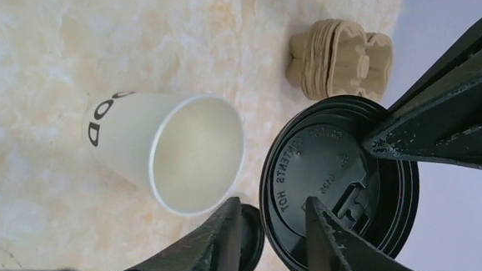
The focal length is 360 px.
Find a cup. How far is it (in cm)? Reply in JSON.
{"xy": [146, 122], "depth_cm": 23.2}
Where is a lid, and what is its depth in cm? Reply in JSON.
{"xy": [318, 166], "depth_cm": 17.8}
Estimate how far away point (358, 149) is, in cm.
18.9
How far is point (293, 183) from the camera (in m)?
0.169
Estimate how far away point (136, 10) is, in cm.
30.4
